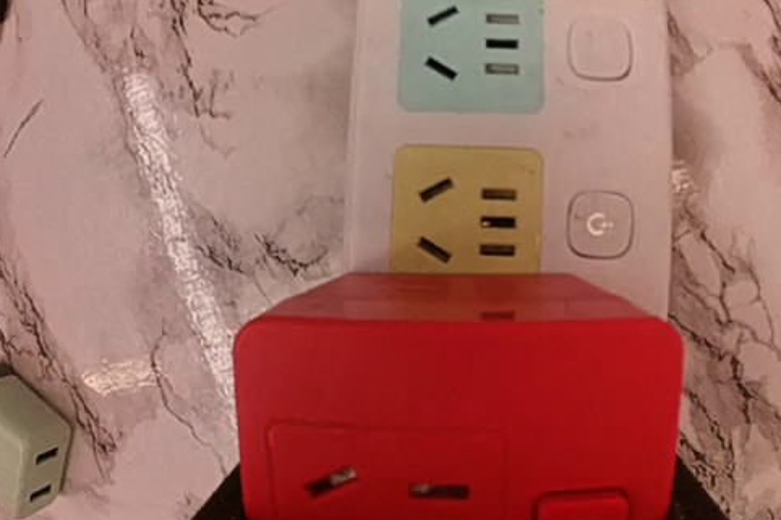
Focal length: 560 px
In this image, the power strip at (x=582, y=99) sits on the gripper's right.
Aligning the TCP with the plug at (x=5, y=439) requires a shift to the left.
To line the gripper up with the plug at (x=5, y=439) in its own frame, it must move 4.3 centimeters down.
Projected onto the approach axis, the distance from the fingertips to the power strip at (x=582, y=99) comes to 6.1 centimeters.
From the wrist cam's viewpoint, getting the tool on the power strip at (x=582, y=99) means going up.
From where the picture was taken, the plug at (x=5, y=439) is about 13.2 centimeters away.
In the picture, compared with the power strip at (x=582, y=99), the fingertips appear lower.
